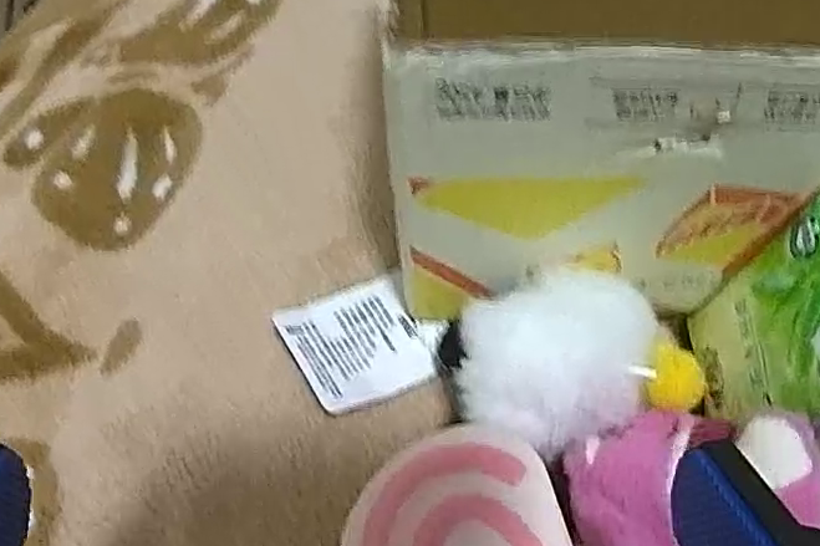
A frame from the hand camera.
Q: Looking at this photo, which side of the white plush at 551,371 holds the paper tag at 358,348, left or right?
A: left
Q: Nudging the cardboard box at 759,62 so it sits further from the image's vertical centre line means moving it which way, right or left?
A: right
Q: If the paper tag at 358,348 and the white plush were packed in a box in reverse order from how the photo shows them, which side would the paper tag at 358,348 be on, right or left?
A: right
Q: Which side edge of the image, left or right, would the cardboard box at 759,62 reach first if pushed sideways along the shortest route out?
A: right
